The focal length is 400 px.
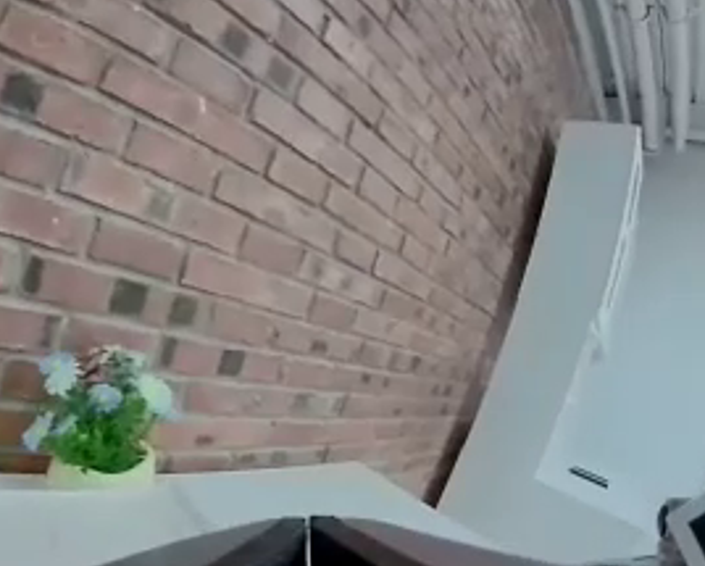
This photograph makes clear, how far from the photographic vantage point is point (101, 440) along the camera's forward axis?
308 millimetres

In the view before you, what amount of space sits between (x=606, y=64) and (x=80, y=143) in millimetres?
2375

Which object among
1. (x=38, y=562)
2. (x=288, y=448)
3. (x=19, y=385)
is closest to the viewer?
(x=38, y=562)

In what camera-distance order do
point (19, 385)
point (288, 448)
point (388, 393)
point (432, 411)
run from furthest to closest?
point (432, 411) > point (388, 393) > point (288, 448) > point (19, 385)

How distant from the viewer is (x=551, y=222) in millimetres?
1255

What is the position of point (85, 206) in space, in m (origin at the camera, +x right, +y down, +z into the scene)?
(-0.284, -0.088, 0.370)

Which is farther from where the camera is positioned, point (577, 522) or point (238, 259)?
point (577, 522)

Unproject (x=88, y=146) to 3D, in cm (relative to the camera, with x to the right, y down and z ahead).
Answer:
(-27.6, -15.2, 35.9)

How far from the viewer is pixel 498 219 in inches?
46.18

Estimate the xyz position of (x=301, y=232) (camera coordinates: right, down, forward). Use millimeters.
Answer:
(-79, -78, 612)

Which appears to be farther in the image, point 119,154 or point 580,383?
point 580,383

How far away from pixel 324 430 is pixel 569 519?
82.0 centimetres

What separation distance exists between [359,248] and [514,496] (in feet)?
3.059

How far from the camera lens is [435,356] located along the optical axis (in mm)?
1048

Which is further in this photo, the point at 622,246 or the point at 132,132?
the point at 622,246

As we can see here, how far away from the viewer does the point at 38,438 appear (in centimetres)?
25.6

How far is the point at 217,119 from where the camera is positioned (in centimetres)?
46.8

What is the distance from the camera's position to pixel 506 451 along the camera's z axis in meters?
1.144

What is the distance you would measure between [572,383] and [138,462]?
115.3 cm

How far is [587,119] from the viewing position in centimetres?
186.0

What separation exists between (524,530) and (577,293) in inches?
28.77

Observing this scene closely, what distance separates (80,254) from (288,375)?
386 millimetres

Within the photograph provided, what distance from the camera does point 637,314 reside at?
1988mm
